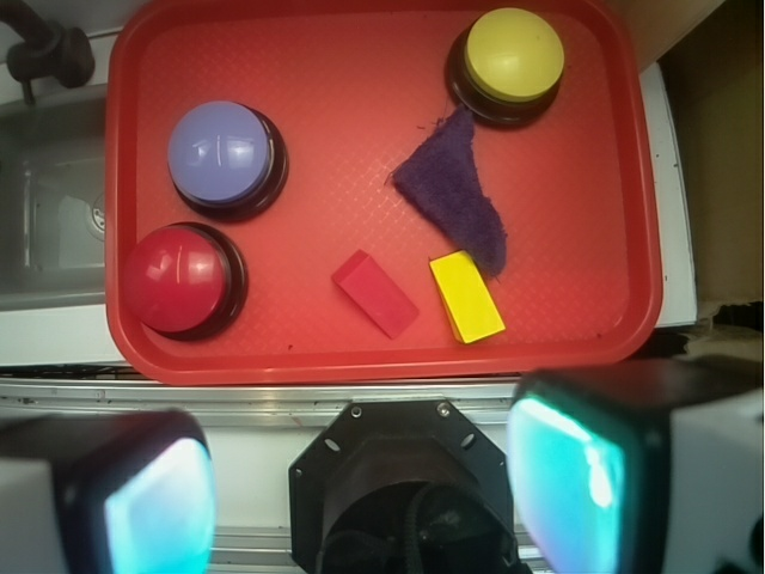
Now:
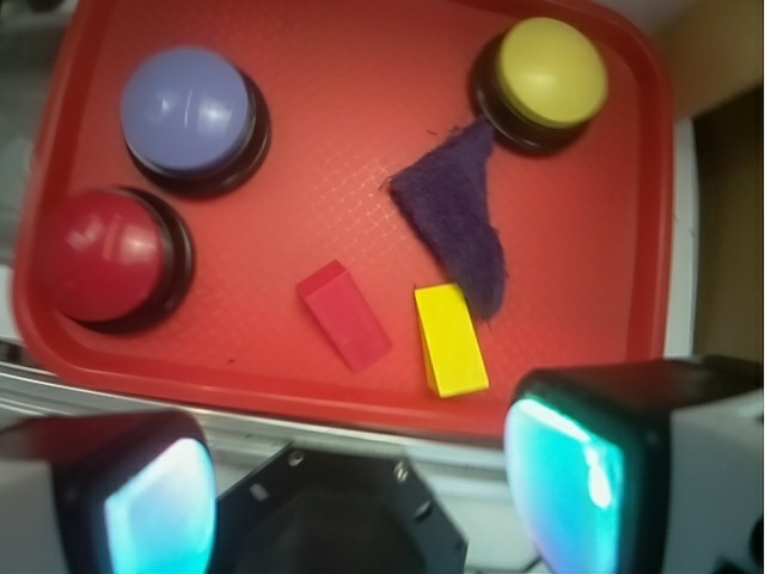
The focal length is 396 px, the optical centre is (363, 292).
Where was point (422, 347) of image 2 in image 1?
[444, 308]
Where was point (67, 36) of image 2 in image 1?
[107, 109]
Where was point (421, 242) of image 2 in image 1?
[428, 221]
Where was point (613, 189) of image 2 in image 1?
[591, 142]
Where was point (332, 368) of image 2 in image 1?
[373, 339]
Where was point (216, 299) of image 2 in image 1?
[270, 299]
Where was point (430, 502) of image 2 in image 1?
[474, 433]
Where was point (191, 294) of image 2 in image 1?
[250, 298]
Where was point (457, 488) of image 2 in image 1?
[494, 417]
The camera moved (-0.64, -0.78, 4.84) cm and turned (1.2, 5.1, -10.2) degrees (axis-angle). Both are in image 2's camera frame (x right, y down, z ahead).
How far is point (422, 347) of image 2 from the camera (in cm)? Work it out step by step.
Match in image 1: (444, 308)
Lens distortion: small
With the camera's turn undone = (444, 308) rotated by (-1.2, -5.1, 10.2) degrees = (403, 327)
Disparity in y = 327 - 347 = -20 px
Pixels from centre = 327 - 292 = 35 px
Depth = (focal length * move down - pixels from centre * move ahead) / disparity = (396 * (-0.78) - 35 * 4.84) / (-20) = (-308.88 - 169.4) / (-20) = -478.28 / (-20) = 23.9 cm
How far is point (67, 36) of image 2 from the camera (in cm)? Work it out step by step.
Match in image 1: (107, 109)
Lens distortion: too large to triangulate
Depth by eye ~ 21.9 cm
